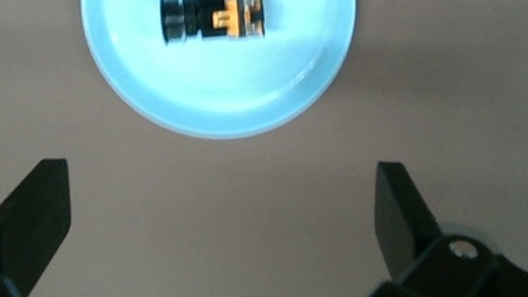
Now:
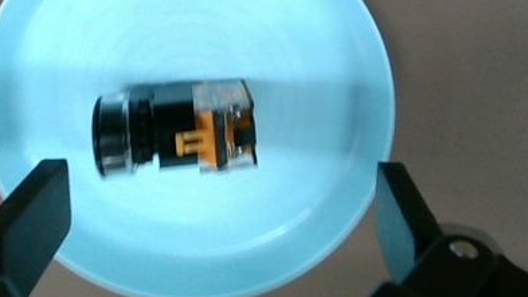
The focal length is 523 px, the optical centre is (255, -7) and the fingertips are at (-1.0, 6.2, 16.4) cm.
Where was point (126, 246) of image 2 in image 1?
[179, 97]
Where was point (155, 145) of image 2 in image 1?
[199, 21]
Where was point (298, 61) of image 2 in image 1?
out of view
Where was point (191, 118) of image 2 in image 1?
[223, 3]
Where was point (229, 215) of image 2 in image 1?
[246, 76]
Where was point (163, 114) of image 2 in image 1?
[204, 3]
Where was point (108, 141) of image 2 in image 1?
[170, 20]
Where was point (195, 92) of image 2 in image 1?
out of view
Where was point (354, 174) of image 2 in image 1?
[328, 53]
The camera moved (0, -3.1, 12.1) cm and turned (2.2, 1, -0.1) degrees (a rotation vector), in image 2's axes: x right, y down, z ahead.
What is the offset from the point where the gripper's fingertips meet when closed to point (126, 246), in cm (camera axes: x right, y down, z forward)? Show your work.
Match in image 1: (179, 97)
Lens distortion: small
Corrected for the turn = (179, 97) rotated by (-2.2, -1, 0.1) degrees = (169, 118)
Shift in y = 118 - 246 = -128 px
Pixels from centre = 118 - (-7) = 125 px
Depth = (focal length * move down - pixels from centre * move ahead) / shift = (523 * (-3.1) - 125 * 12.1) / (-128) = (-1621.3 - 1512.5) / (-128) = -3133.8 / (-128) = 24.5 cm
Right of the camera ≈ -6.1 cm
Down from the camera ≈ 12.0 cm
Offset = (right, down, depth) - fingertips = (-6.1, 12.0, 24.5) - (-1.0, 6.2, 16.4) = (-5.1, 5.8, 8.1) cm
Is that point where the fingertips would close? no
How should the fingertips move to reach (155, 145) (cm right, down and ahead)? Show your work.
Match in image 1: (199, 21)
Lens distortion: small
Corrected for the turn = (199, 21) rotated by (-2.2, -1, 0.1) degrees = (190, 41)
Shift in y = 41 - 145 = -104 px
Pixels from centre = 41 - (-7) = 48 px
Depth = (focal length * move down - pixels from centre * move ahead) / shift = (523 * (-3.1) - 48 * 12.1) / (-104) = (-1621.3 - 580.8) / (-104) = -2202.1 / (-104) = 21.2 cm
Right of the camera = (x - centre x) * depth / focal length = (155 - 255) * 21.2 / 523 = -4.1 cm
Down from the camera = (y - centre y) * depth / focal length = (145 - (-7)) * 21.2 / 523 = 6.2 cm
Offset = (right, down, depth) - fingertips = (-4.1, 6.2, 21.2) - (-1.0, 6.2, 16.4) = (-3.1, 0.0, 4.8) cm
Is that point where the fingertips would close? no
